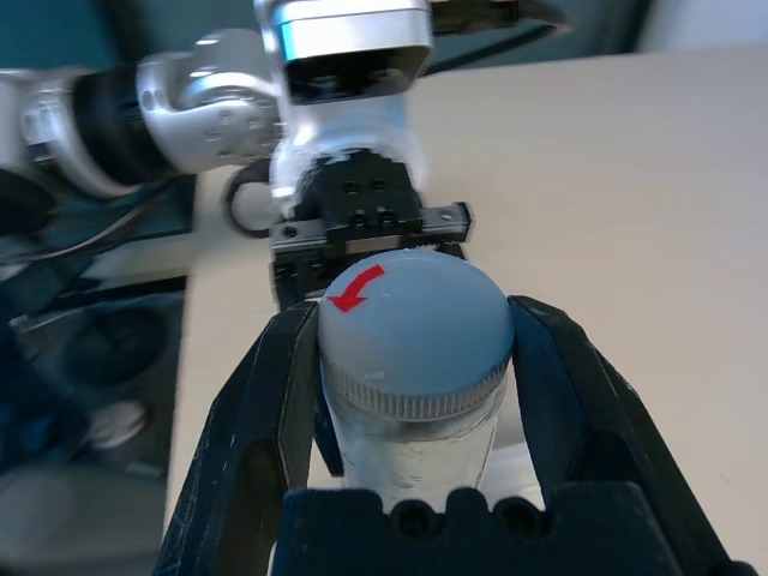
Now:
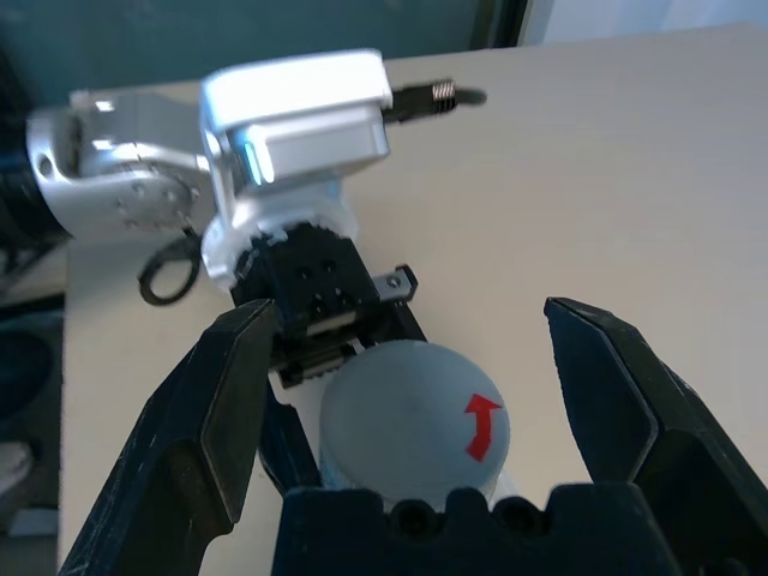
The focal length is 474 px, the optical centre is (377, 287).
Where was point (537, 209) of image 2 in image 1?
[638, 193]
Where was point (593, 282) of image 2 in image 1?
[699, 269]
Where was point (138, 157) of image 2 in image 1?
[225, 86]
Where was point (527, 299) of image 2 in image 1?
[618, 281]
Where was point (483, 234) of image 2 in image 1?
[574, 215]
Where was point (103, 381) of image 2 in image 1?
[192, 322]
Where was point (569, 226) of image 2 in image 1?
[675, 211]
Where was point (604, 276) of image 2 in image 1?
[713, 264]
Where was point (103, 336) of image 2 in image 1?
[196, 285]
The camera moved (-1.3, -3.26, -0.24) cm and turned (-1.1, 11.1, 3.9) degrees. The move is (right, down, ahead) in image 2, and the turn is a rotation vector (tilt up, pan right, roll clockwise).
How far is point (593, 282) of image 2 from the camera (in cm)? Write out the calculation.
In image 1: (699, 269)
Lens distortion: small
Without the rotation = (699, 269) rotated by (1.1, -11.1, -3.9) degrees = (577, 245)
Parallax in y = 245 - 282 = -37 px
Pixels from centre = 245 - 287 = -42 px
Depth = (focal length * move down - pixels from centre * move ahead) / parallax = (474 * (-3.26) - (-42) * (-0.24)) / (-37) = (-1545.24 - 10.08) / (-37) = -1555.32 / (-37) = 42.0 cm
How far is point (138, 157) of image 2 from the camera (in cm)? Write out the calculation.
In image 1: (225, 86)
Lens distortion: small
Without the rotation = (225, 86) rotated by (1.1, -11.1, -3.9) degrees = (98, 71)
Parallax in y = 71 - 157 = -86 px
Pixels from centre = 71 - 287 = -216 px
Depth = (focal length * move down - pixels from centre * move ahead) / parallax = (474 * (-3.26) - (-216) * (-0.24)) / (-86) = (-1545.24 - 51.84) / (-86) = -1597.08 / (-86) = 18.6 cm
